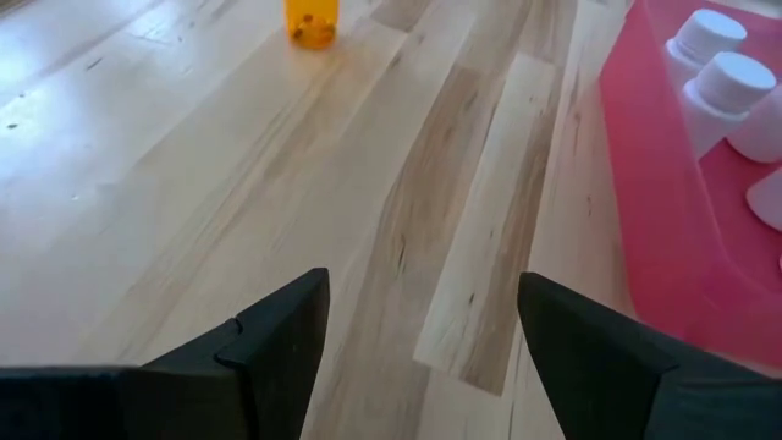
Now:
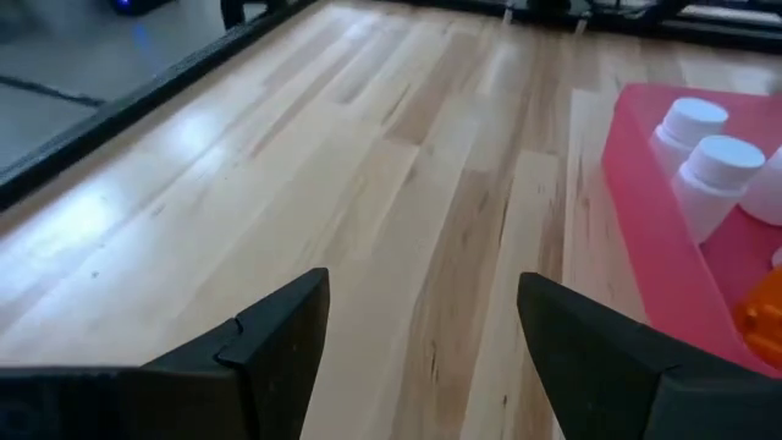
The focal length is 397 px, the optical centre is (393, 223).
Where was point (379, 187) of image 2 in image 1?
[358, 71]
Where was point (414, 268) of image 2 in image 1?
[390, 160]
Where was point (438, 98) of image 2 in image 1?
out of view
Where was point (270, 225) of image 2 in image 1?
[230, 96]
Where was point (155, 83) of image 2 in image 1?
out of view
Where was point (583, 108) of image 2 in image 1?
[589, 17]
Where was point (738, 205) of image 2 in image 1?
[726, 138]
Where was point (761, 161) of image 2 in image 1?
[772, 84]
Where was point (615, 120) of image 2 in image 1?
[625, 27]
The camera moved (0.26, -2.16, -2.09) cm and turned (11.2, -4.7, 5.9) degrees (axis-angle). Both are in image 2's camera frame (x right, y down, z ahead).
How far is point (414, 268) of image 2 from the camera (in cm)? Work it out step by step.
Match in image 1: (390, 160)
Lens distortion: small
Without the rotation = (390, 160) rotated by (-11.2, 4.7, -5.9) degrees = (420, 237)
Parallax in y = 237 - 268 = -31 px
Pixels from centre = 237 - 223 = 14 px
Depth = (focal length * move down - pixels from centre * move ahead) / parallax = (397 * (-2.16) - 14 * (-2.09)) / (-31) = (-857.52 - (-29.26)) / (-31) = -828.26 / (-31) = 26.7 cm
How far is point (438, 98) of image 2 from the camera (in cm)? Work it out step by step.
Match in image 1: out of view, so can't triangulate
Estimated depth ≈ 43.6 cm
